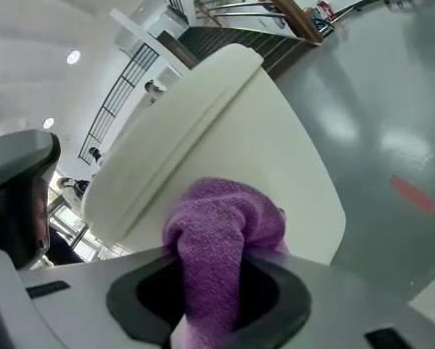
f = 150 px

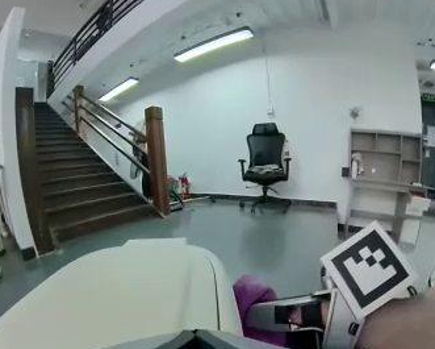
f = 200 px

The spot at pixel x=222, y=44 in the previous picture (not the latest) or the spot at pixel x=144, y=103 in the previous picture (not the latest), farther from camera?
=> The spot at pixel x=144, y=103 in the previous picture (not the latest).
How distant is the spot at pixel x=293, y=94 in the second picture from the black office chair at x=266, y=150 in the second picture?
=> About 2.8 feet.
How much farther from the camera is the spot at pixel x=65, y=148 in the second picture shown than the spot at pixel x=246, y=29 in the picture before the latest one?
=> 2.2 feet.
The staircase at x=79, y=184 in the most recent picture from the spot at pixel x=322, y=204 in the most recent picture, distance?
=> About 10.1 feet.
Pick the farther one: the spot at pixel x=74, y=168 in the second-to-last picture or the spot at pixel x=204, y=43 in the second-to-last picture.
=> The spot at pixel x=74, y=168 in the second-to-last picture.
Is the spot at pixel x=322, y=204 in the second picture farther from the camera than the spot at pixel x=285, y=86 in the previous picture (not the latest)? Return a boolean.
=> True
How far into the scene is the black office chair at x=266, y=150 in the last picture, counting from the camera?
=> About 9.1 feet.
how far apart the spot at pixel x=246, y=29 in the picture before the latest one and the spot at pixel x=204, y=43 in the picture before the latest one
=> About 4.0 feet.
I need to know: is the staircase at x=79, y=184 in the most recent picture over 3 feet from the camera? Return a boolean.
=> True
